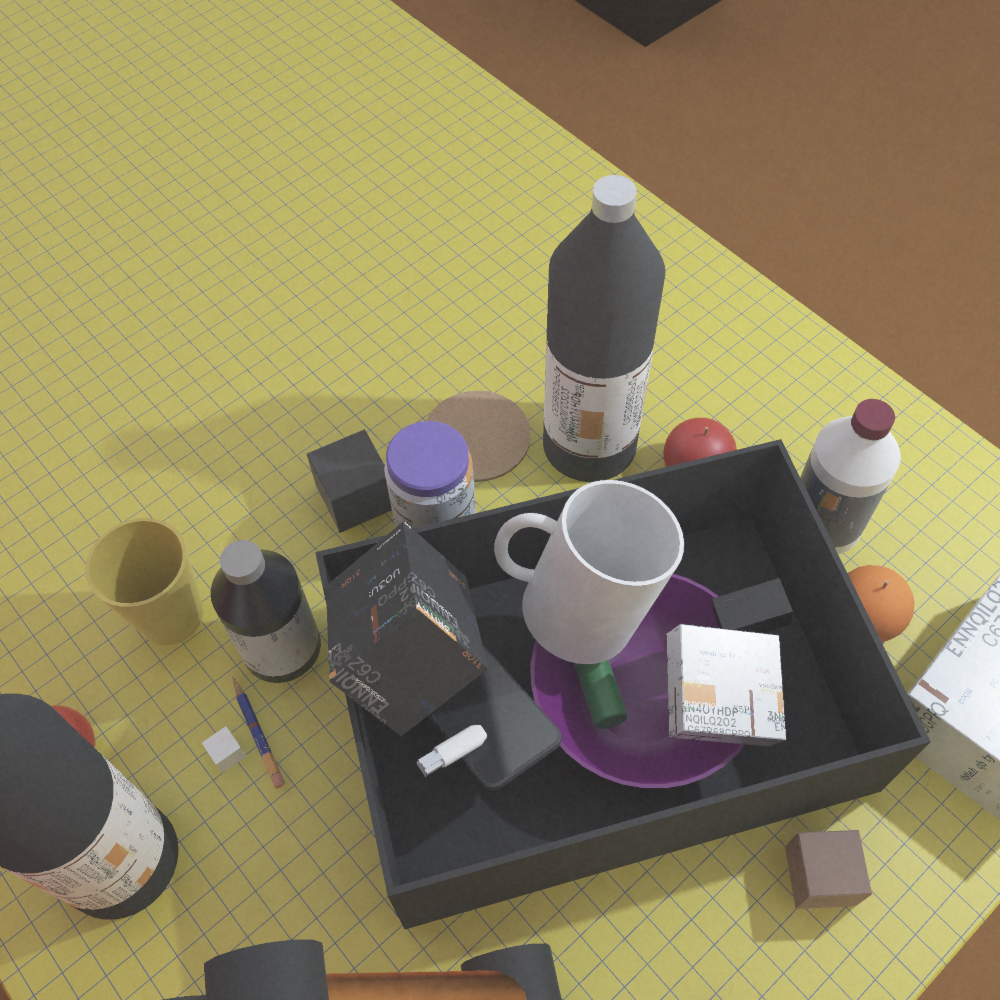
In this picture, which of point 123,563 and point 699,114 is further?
point 699,114

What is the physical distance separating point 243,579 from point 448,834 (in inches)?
9.89

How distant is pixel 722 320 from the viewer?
43.00 inches

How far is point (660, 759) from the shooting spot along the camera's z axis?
847 millimetres

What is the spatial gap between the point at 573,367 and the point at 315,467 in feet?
0.803

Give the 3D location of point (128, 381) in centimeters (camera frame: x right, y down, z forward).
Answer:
(-36.4, -11.6, 106.4)

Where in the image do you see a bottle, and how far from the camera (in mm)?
[600,336], 819 mm

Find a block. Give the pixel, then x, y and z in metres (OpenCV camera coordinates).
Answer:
(827, 869), at (0.233, 0.263, 0.773)

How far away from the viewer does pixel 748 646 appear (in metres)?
0.804

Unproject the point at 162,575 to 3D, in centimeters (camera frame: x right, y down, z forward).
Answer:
(-28.8, 6.4, 92.5)

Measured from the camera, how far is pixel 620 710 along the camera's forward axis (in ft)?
2.737

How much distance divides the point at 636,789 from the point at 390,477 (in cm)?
31.2

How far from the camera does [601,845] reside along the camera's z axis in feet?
2.423

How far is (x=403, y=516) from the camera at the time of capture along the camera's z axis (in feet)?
2.946

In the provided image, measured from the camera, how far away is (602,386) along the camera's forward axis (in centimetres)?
87.2

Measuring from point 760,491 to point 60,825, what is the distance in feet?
1.960

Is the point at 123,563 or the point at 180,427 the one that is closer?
the point at 123,563

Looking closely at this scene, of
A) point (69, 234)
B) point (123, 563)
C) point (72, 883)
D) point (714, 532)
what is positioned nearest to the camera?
point (72, 883)

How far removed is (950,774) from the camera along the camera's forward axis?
2.751 feet
